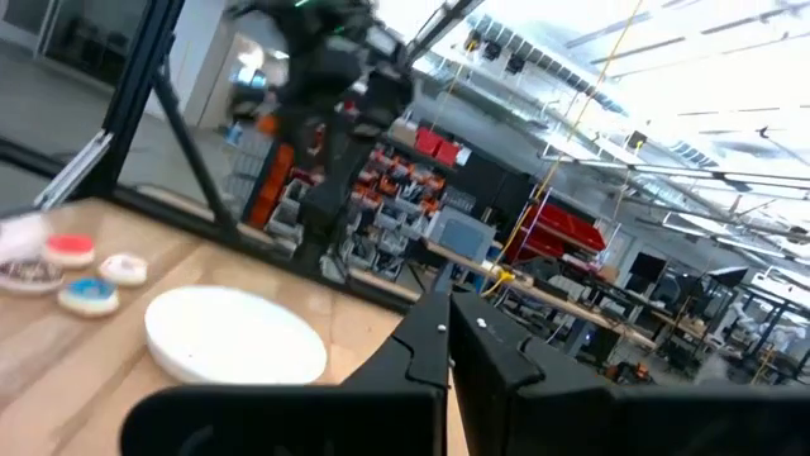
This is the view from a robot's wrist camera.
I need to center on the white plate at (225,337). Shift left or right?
left
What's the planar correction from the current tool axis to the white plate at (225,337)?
8.1 inches left / 8.2 inches down
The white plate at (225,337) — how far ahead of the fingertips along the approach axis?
10.8 inches
